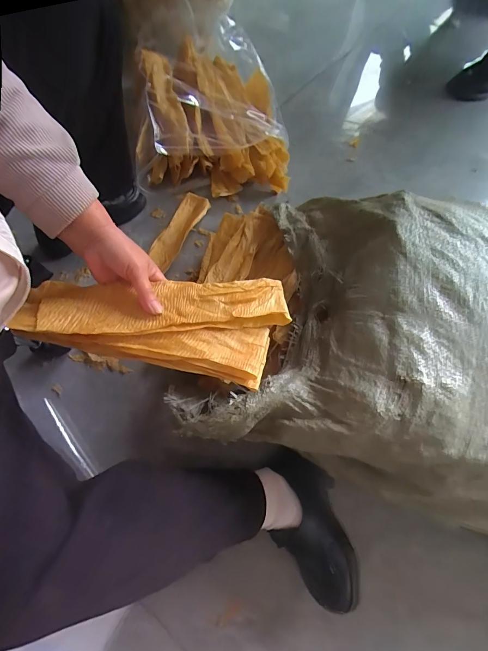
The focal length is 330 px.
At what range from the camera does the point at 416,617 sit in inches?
22.89

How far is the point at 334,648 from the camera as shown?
56.2 centimetres

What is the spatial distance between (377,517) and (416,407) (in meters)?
0.32

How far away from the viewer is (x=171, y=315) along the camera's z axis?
1.319ft

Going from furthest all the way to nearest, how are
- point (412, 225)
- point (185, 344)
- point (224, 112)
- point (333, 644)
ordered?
point (224, 112) > point (333, 644) > point (412, 225) > point (185, 344)

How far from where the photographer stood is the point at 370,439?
0.43m

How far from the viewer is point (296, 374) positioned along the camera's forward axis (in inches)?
19.72

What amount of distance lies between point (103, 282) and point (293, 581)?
1.963ft

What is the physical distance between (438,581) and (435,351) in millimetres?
463

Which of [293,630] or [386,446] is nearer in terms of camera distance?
[386,446]

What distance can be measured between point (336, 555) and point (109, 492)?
0.37m

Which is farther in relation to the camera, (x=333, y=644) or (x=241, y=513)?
(x=333, y=644)

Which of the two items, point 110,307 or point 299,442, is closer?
point 110,307

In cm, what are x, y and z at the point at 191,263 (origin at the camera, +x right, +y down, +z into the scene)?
(-12.1, -14.2, 76.7)

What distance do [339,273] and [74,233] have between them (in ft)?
1.27

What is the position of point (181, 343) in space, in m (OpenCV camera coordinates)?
(-0.072, 0.021, 0.385)

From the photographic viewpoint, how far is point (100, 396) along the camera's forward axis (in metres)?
0.68

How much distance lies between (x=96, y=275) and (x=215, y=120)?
1.984 ft

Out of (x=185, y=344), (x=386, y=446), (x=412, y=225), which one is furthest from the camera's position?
(x=412, y=225)

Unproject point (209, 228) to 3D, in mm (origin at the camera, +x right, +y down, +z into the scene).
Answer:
(-79, -223, 767)

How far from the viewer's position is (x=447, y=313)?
460 mm

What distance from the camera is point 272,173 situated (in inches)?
31.13

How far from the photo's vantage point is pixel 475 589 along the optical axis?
22.85 inches
